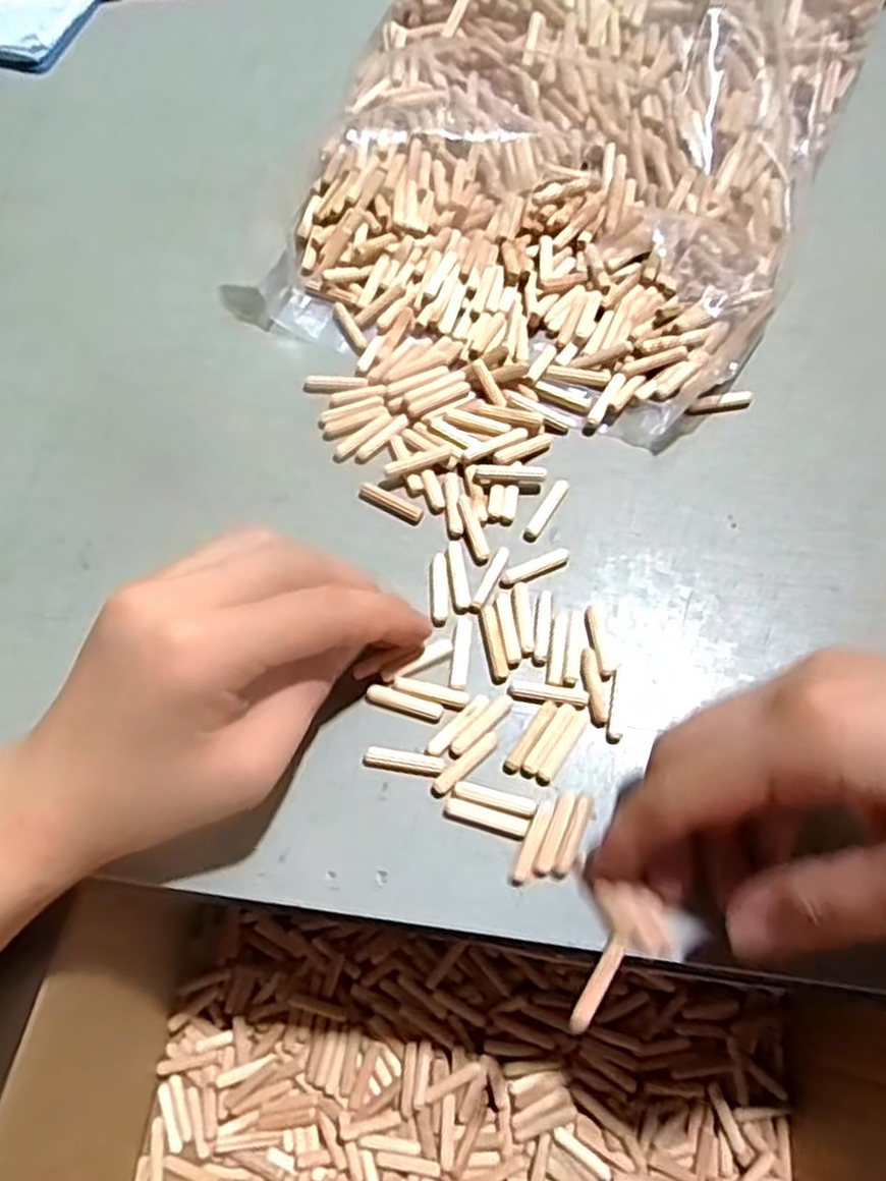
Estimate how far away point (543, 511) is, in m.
0.34
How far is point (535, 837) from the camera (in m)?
0.28
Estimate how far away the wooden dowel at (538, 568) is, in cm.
32.7
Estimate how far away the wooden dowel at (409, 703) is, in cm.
30.4
